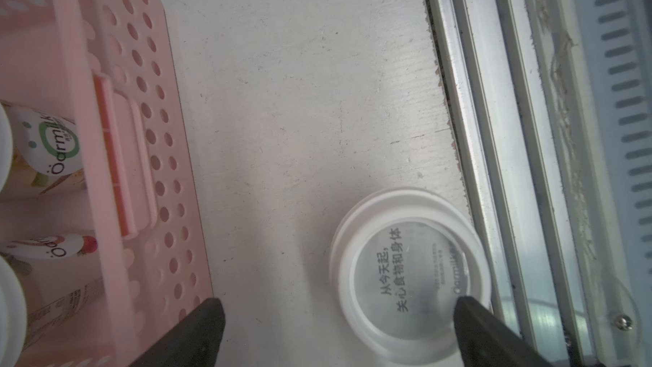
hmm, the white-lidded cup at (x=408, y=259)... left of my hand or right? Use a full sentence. To grasp the white-lidded cup at (x=408, y=259), the jaws have to slide right.
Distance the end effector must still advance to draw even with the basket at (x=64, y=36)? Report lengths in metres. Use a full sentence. To be level with the basket at (x=64, y=36), the gripper must still advance 0.049 metres.
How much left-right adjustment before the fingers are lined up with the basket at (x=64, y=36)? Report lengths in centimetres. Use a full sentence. Centering the tool tip on the basket at (x=64, y=36) calls for a sideways translation of 10.8 centimetres left.
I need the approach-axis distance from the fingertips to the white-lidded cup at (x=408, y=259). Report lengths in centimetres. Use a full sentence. Measured along the approach axis, the fingertips are short of the white-lidded cup at (x=408, y=259) by 1.7 centimetres.
